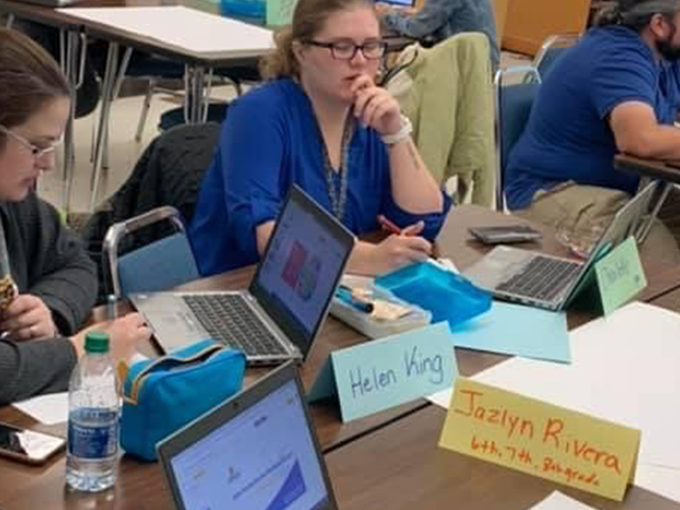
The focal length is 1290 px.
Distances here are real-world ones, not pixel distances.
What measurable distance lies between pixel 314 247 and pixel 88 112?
317 centimetres

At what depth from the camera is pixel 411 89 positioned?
3.38 m

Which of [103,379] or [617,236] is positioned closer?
[103,379]

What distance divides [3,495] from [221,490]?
32 centimetres

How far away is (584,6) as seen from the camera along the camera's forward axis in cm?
756

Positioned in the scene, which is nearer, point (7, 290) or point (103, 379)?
point (103, 379)

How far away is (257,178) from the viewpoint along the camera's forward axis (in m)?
2.36

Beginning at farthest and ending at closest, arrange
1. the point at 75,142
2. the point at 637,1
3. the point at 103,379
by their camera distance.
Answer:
the point at 75,142
the point at 637,1
the point at 103,379

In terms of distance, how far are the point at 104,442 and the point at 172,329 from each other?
18.2 inches

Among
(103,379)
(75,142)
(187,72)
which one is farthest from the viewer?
(75,142)

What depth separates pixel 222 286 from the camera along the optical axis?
212cm

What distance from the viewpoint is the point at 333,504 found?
1.42 meters

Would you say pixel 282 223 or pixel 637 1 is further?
pixel 637 1

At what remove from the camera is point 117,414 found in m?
1.48

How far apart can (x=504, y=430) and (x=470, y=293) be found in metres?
0.46

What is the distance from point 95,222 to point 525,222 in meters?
0.87

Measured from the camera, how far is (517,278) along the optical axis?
228 cm

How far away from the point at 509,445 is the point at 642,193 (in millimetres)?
917

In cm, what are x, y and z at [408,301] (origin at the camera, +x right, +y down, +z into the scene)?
(11, 8, 207)

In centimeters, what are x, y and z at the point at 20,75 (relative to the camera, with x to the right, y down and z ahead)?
(-45, -25, 181)

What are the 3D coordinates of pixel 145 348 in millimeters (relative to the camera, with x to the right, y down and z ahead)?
(-278, 134, 1836)

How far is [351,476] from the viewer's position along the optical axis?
157 cm

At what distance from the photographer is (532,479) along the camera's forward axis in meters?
1.61
